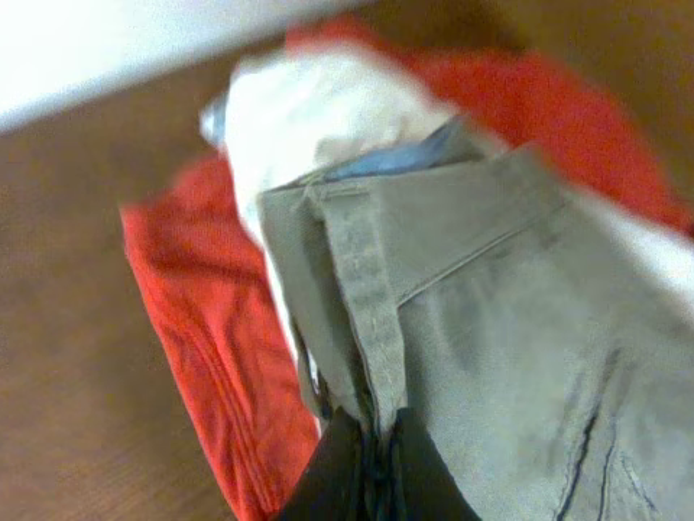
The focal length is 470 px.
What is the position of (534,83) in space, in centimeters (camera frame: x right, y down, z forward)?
(12.3, -11.6, 29.8)

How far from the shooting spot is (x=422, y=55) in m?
0.346

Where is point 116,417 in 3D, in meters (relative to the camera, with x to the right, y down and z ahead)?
(-0.108, 0.074, 0.227)

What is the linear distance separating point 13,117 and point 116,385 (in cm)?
17.0

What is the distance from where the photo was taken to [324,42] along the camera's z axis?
0.319m

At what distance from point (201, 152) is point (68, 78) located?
8.6cm

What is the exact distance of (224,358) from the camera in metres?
0.238

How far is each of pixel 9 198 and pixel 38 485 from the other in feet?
0.483

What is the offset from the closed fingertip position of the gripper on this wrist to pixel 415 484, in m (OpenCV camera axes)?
(0.004, -0.005, -0.033)

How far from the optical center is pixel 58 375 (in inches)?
9.10

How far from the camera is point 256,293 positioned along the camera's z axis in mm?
248

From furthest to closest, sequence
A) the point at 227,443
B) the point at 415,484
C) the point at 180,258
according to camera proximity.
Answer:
1. the point at 180,258
2. the point at 227,443
3. the point at 415,484

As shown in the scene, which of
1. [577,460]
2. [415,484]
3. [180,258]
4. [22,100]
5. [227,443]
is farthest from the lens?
[22,100]

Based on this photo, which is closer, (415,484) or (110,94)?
(415,484)

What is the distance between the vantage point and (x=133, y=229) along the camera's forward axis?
0.250 meters

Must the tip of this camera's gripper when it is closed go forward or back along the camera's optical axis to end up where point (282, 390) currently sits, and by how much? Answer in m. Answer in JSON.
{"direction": "forward", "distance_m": 0.142}

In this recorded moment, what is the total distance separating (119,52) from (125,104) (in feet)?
0.098

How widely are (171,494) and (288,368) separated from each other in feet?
0.249

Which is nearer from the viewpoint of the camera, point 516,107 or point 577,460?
point 577,460

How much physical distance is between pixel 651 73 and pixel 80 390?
1.324 ft

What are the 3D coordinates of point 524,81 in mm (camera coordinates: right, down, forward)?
(116, -116, 298)

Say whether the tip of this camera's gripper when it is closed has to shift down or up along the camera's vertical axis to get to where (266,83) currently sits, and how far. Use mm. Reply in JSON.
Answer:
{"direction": "up", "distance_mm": 137}

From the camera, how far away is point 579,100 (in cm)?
29.5

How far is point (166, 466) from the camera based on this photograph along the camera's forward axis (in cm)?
22.2

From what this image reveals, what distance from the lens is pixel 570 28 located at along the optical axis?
0.353 m

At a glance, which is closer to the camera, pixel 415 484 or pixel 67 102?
pixel 415 484

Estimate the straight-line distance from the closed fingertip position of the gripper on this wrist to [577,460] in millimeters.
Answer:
102
